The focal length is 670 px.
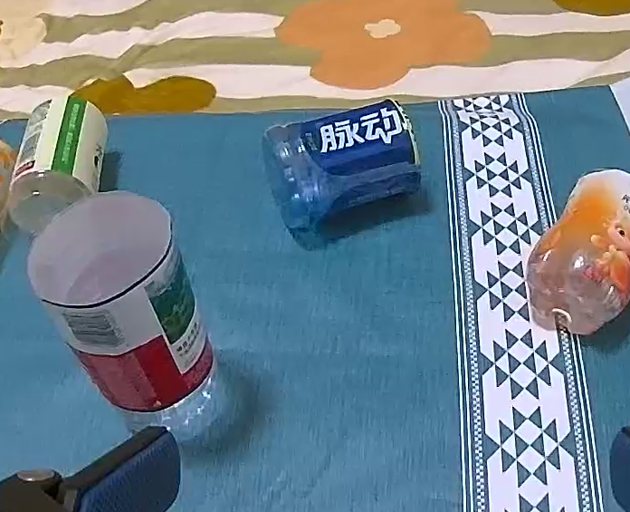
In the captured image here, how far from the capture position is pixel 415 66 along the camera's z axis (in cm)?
83.5

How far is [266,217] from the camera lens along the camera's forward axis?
0.440 metres

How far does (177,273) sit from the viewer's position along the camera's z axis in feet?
0.896

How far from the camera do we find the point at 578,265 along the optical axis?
32.5cm

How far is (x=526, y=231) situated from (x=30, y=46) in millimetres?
906

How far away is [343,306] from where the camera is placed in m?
0.391

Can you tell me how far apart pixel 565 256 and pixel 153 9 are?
854 millimetres

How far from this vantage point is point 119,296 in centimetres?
25.2

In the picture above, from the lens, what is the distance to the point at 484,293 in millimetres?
385

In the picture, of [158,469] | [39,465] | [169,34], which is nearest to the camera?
[158,469]

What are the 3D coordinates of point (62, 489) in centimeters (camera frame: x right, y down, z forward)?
(-4.0, 3.5, 9.5)

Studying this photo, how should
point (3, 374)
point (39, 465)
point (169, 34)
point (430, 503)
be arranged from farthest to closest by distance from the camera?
point (169, 34)
point (3, 374)
point (39, 465)
point (430, 503)

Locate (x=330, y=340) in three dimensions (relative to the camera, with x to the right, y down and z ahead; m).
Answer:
(0.009, 0.047, 0.377)

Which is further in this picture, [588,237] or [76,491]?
[588,237]

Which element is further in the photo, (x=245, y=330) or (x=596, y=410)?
(x=245, y=330)

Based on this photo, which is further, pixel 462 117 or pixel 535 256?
pixel 462 117

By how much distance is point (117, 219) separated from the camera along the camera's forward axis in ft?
0.900

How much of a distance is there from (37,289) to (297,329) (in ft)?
0.543

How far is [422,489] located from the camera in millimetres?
315

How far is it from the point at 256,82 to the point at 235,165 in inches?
15.99

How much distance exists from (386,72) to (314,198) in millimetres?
496

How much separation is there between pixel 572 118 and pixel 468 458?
0.288 m

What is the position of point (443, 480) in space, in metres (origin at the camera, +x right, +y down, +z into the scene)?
(0.062, 0.111, 0.317)
